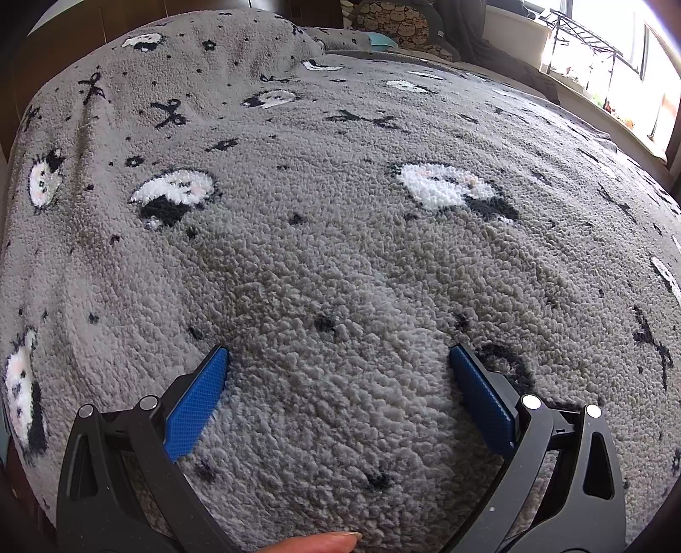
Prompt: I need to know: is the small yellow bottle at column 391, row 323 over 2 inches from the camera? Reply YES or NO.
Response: Small yellow bottle not visible.

Prompt: dist pixel column 134, row 232 to pixel column 353, row 214? Report lengths in inches.
Response: 5.8

Prompt: Locate the fleecy grey blanket with one point.
Response: column 340, row 255

